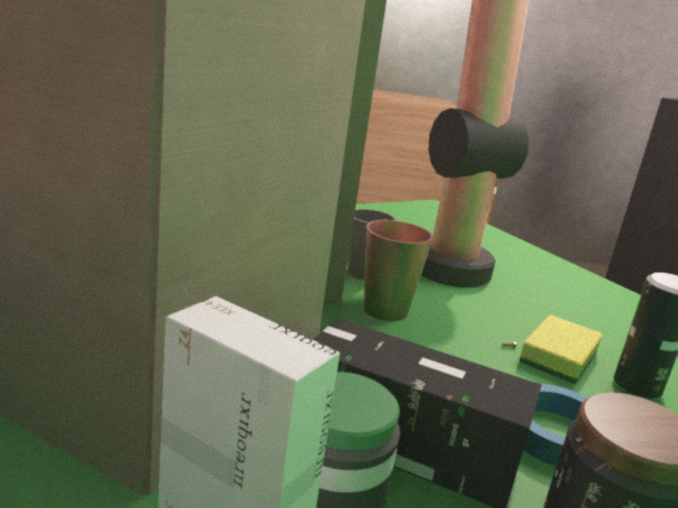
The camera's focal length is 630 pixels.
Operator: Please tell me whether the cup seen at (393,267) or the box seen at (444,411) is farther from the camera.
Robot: cup
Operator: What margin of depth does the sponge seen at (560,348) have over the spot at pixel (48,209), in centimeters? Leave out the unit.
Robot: 29.2
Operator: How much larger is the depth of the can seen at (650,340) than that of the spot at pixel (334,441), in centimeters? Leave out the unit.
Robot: 25.0
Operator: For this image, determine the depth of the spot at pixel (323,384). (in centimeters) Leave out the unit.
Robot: 33.4
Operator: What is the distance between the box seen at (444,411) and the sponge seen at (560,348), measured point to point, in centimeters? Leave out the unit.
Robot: 28.3
